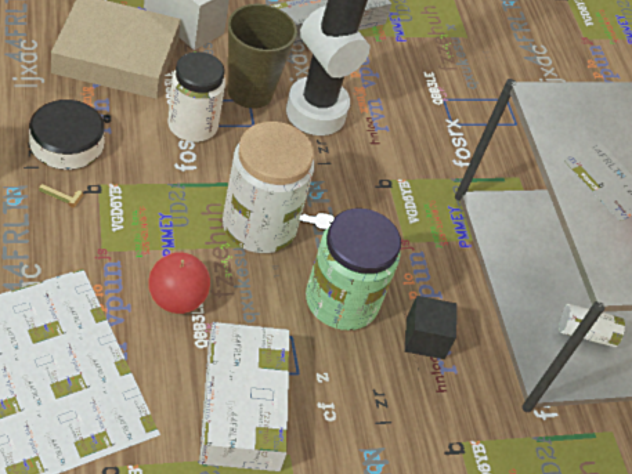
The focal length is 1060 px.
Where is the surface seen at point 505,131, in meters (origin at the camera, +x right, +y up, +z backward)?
(0.243, 0.135, -1.370)

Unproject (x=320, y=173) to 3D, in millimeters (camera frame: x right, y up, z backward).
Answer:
(5, 76, -1270)

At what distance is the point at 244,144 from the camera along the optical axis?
1096 mm

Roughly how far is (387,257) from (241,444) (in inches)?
9.19

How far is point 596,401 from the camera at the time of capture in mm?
1141

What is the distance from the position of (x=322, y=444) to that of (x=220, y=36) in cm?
58.6

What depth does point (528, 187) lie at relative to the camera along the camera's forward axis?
1.318 m

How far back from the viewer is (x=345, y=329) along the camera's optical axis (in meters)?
1.135

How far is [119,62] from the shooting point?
50.02 inches

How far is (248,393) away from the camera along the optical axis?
3.367 ft

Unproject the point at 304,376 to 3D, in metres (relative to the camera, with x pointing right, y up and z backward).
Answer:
(-0.012, -0.144, -1.098)

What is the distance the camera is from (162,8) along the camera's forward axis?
4.463ft

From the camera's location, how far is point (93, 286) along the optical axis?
3.663 ft

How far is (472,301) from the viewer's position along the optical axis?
47.08 inches
